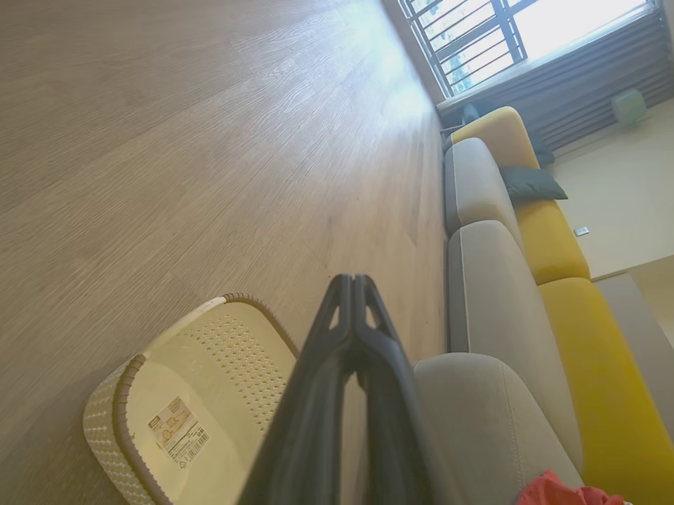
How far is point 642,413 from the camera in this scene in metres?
1.317

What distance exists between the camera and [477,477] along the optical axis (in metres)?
0.590

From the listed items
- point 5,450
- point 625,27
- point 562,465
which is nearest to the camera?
point 5,450

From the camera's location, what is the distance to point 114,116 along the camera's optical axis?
23.14 inches

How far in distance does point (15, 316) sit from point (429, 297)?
4.333ft

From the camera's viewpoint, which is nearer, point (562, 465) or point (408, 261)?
point (562, 465)

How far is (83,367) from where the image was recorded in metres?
0.439

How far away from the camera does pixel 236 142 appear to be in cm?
81.9

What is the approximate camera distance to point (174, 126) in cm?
68.4

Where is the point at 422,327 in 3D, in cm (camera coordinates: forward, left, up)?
(131.4, -32.6, -29.1)

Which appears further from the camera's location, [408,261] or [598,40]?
[598,40]

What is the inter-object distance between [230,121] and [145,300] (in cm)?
48.2

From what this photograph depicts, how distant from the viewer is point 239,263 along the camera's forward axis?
69.9 centimetres

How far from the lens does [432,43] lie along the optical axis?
11.234ft

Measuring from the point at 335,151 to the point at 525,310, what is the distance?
96.9 cm

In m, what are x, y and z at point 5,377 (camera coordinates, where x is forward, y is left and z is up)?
(0.379, 0.355, -0.134)

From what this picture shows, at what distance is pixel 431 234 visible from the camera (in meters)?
1.830

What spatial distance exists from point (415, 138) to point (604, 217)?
66.89 inches

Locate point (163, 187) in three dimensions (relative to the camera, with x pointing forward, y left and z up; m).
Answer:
(0.620, 0.304, 0.115)

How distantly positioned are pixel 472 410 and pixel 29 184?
822 mm

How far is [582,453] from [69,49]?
1.864m

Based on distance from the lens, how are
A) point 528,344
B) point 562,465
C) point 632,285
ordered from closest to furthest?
point 562,465, point 528,344, point 632,285

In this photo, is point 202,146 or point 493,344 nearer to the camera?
point 202,146
